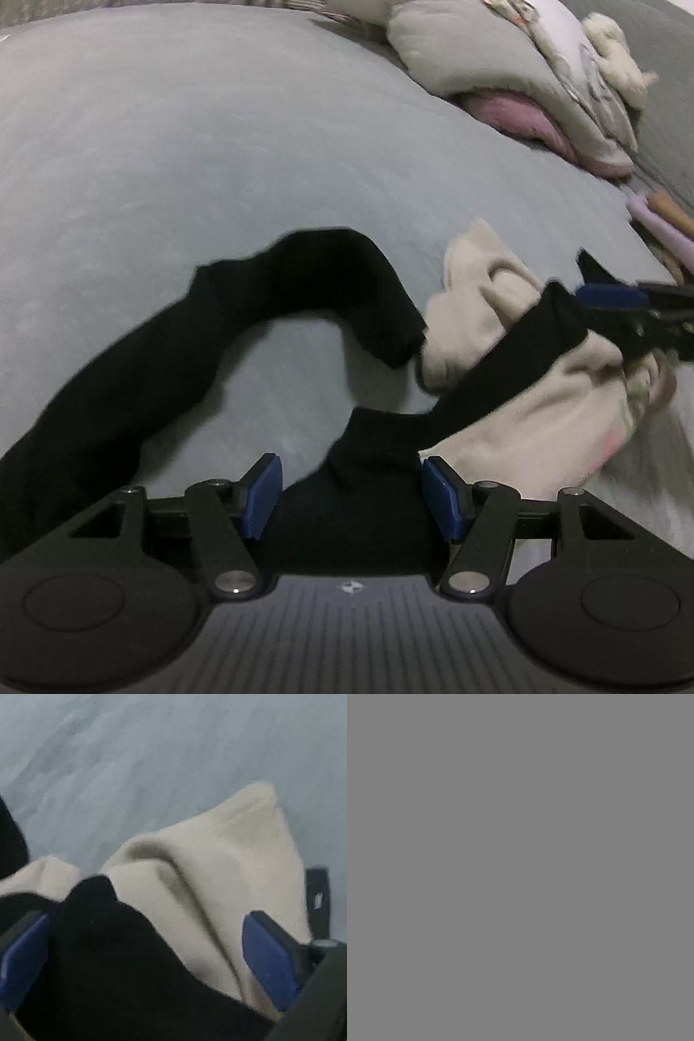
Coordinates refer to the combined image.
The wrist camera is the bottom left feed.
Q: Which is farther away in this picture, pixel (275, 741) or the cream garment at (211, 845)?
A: pixel (275, 741)
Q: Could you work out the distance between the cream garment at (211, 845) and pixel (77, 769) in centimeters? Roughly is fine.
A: 16
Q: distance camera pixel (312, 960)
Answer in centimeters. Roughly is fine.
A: 10
